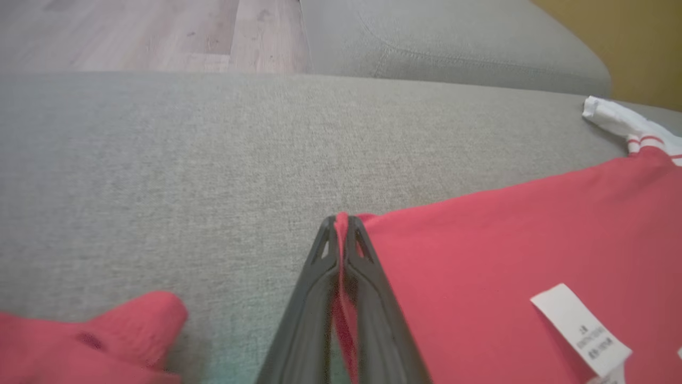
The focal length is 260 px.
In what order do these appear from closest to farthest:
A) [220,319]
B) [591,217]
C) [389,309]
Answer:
[389,309]
[220,319]
[591,217]

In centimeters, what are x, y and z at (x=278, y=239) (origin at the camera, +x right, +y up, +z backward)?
(-2.9, -1.6, -11.8)

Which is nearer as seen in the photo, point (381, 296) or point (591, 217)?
point (381, 296)

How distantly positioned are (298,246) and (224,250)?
3.2 cm

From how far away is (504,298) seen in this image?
0.113m

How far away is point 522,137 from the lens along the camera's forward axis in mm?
198

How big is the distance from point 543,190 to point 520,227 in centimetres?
4.0

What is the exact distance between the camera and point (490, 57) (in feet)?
1.340

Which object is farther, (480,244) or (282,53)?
(282,53)

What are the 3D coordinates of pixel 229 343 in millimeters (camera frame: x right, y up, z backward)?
(-40, -50, -92)

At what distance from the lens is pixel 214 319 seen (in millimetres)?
95

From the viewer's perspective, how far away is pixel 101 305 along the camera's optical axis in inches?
3.62

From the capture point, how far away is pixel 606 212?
0.155 meters

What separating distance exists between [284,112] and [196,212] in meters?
0.090

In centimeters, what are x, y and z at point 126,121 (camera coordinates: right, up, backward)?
(-12.8, 4.9, -15.1)

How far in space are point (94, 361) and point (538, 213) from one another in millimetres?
197

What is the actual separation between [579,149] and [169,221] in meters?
0.287

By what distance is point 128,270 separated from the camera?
0.331ft

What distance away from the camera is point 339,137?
0.167m

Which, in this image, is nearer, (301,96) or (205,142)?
(205,142)

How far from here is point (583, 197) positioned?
16.1 cm

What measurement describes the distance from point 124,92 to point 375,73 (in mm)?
331

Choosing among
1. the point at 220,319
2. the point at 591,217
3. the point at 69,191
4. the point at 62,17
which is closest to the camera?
the point at 220,319
